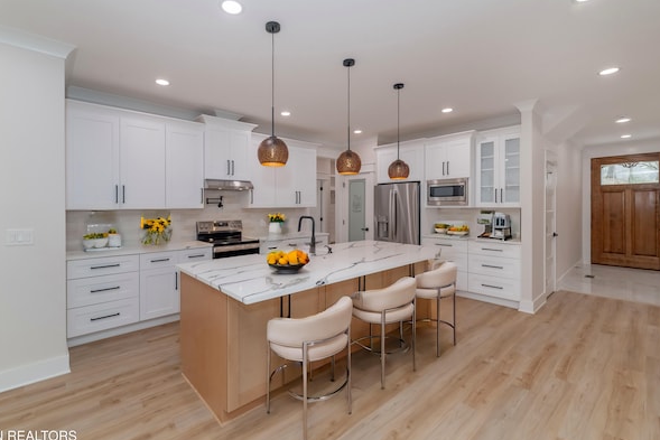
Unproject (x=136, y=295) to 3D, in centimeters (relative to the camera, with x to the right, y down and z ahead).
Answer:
(-211, 82, 358)

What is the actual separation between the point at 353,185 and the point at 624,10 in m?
4.77

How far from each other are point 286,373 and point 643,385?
281cm

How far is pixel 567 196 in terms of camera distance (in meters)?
6.13

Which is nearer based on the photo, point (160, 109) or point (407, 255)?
point (407, 255)

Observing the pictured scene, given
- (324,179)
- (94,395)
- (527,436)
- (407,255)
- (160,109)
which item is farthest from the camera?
(324,179)

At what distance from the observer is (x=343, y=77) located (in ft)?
10.8

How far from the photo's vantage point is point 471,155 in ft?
15.9

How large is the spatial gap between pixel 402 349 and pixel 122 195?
11.4 ft

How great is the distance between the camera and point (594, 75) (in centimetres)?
321

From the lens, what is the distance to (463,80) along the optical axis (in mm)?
3364

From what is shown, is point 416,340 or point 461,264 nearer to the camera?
point 416,340

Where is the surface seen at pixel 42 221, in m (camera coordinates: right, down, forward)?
(-2.33, 0.01, 2.67)

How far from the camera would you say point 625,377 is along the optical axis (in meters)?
2.66

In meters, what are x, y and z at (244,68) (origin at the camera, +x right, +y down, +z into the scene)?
(-0.81, -1.45, 3.12)

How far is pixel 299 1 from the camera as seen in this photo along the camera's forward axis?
2106 mm

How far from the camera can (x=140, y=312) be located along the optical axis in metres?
3.62

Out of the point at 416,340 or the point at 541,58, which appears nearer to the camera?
the point at 541,58

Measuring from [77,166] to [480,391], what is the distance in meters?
4.31

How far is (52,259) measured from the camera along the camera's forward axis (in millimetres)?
2722

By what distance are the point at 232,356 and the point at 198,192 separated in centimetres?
277

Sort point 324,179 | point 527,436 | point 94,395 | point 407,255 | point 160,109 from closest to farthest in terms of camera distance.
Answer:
1. point 527,436
2. point 94,395
3. point 407,255
4. point 160,109
5. point 324,179

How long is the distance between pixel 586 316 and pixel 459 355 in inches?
89.5
